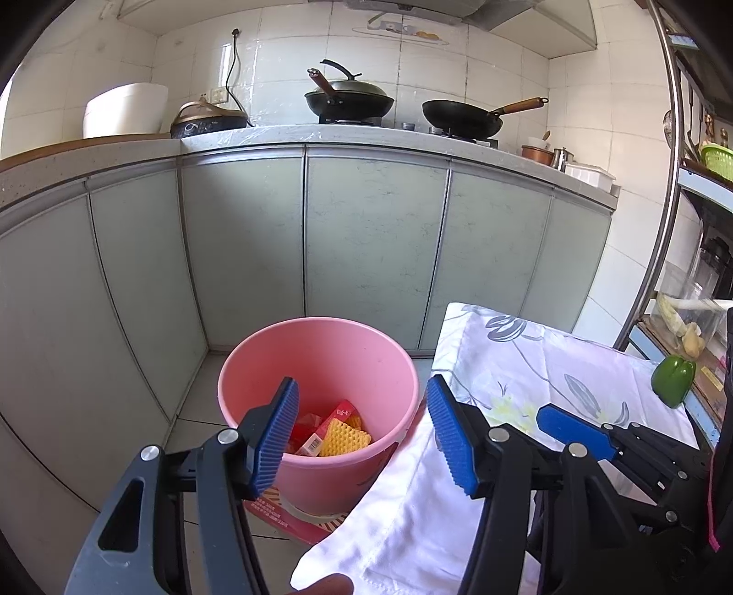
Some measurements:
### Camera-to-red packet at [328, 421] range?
approximately 0.383 m

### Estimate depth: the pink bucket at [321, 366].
approximately 0.418 m

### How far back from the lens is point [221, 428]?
approximately 0.703 m

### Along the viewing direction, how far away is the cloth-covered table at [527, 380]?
approximately 0.323 m

